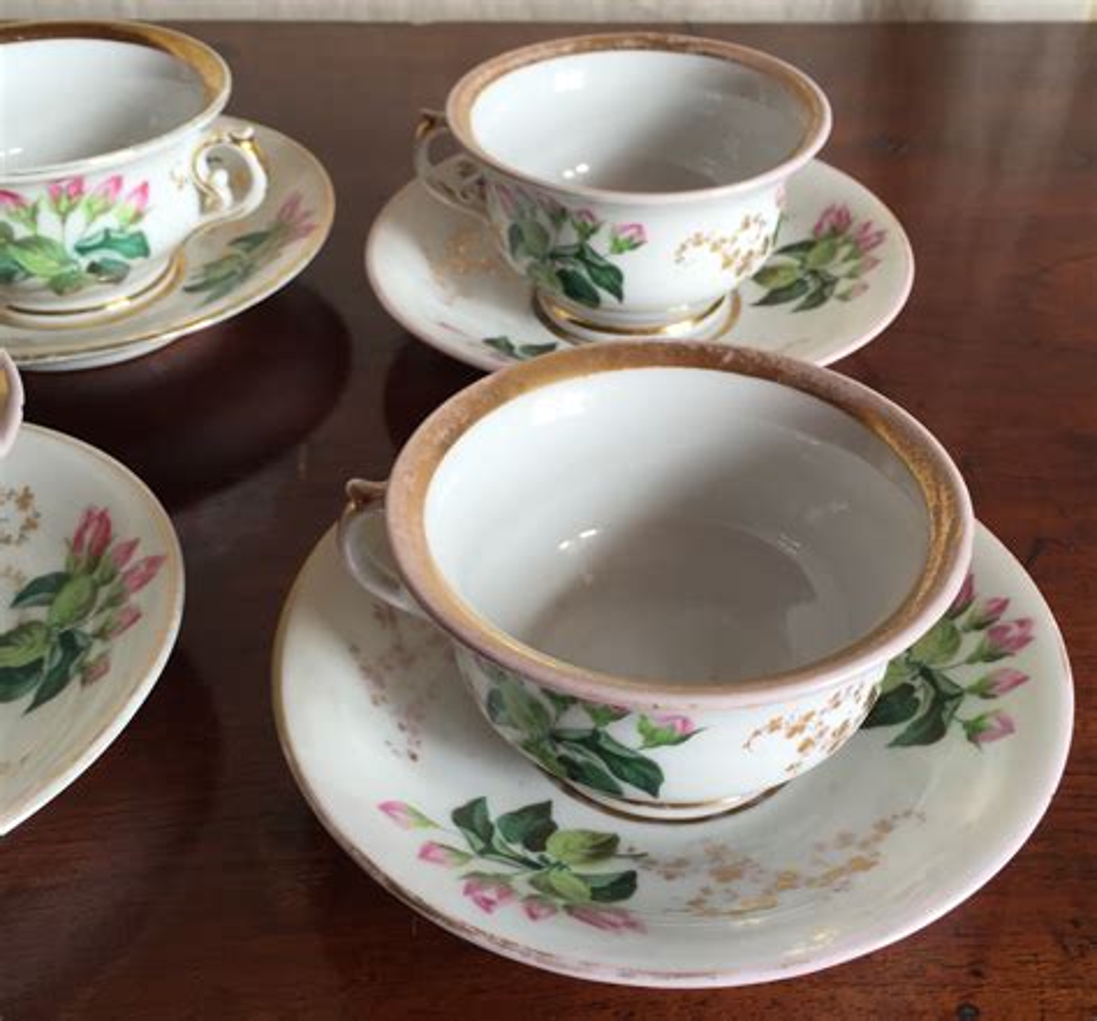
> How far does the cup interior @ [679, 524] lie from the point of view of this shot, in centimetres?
~38.8 cm.
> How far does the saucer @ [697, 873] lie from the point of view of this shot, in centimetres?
~32.9 cm.
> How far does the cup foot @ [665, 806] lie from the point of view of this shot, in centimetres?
~33.6 cm.
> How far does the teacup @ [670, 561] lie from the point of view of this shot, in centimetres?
~38.8 cm.
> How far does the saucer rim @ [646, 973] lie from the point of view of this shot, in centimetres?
~29.9 cm.
